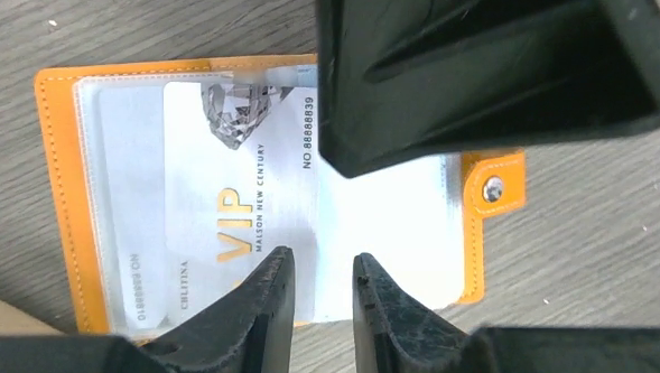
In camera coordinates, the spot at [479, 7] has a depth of 3.3 in.
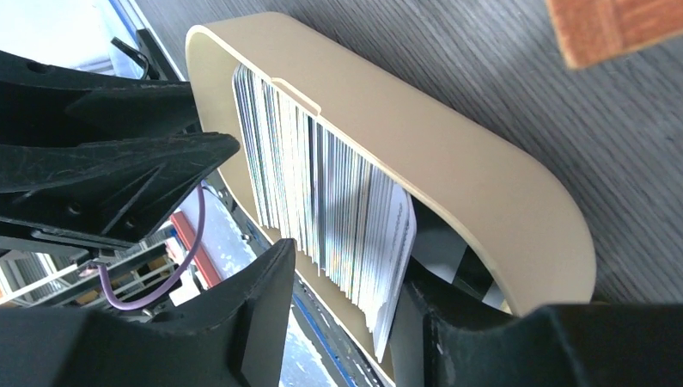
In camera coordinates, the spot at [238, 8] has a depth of 8.2 in.
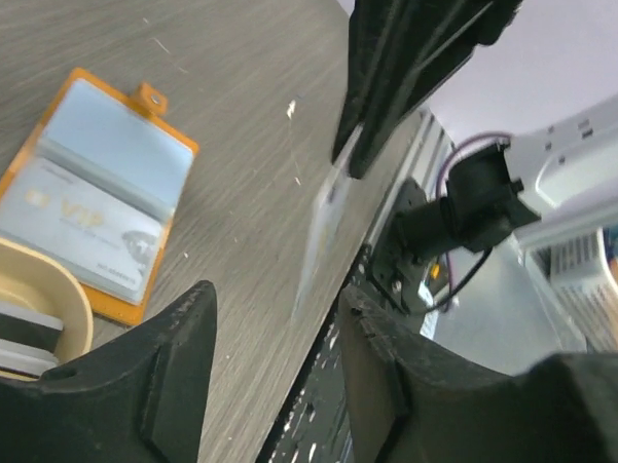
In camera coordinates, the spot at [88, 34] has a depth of 12.7 in.
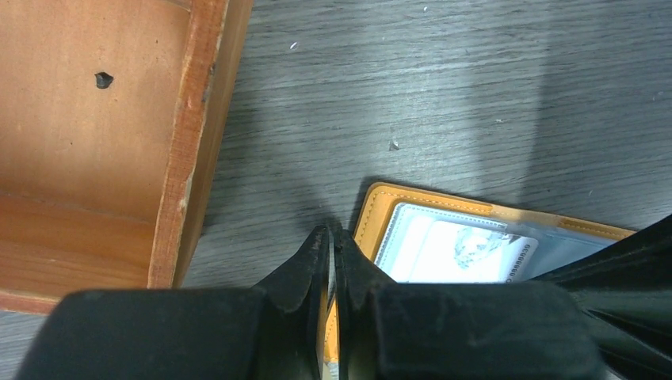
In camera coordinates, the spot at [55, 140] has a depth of 4.6 in.
